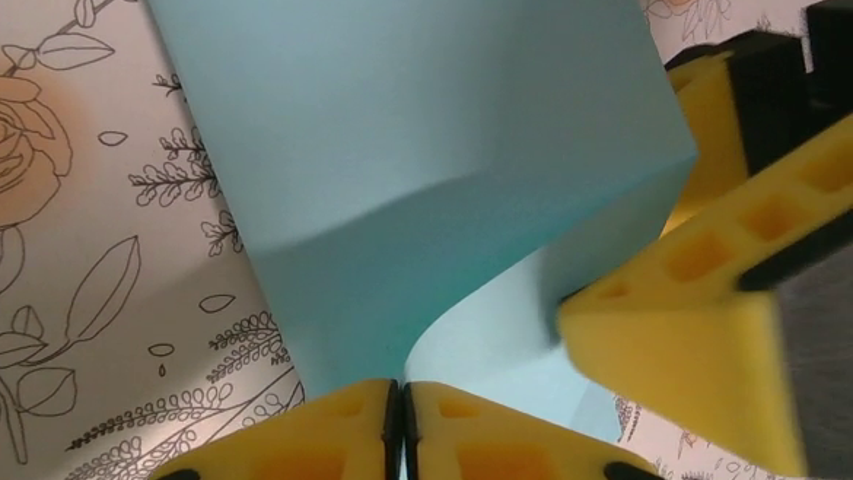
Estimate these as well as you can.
<question>In the direction the fingers point, how far is the plain blue paper sheet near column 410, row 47 ahead of the jaws? Roughly is fine. Say it as you would aloud.</question>
<answer>Five centimetres.</answer>
<question>In the wrist-mounted camera's frame, is an up or a down shift needed to point at the plain blue paper sheet?</question>
<answer>Up.</answer>
